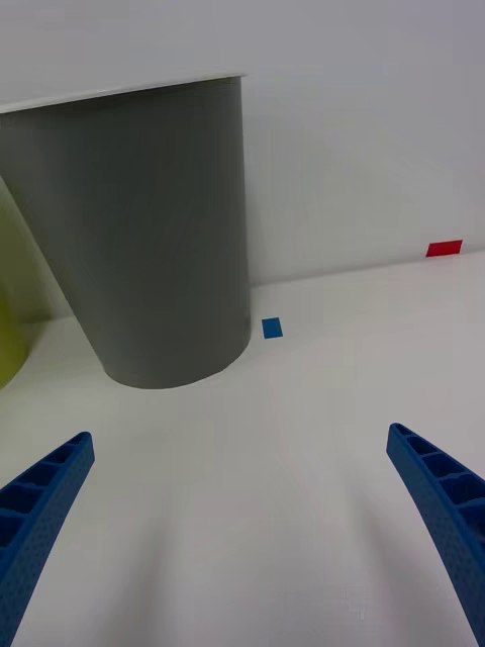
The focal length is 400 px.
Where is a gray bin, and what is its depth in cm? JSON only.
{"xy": [146, 223], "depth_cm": 26.2}
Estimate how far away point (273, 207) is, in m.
0.45
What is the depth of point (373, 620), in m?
0.18
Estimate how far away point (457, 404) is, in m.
0.29
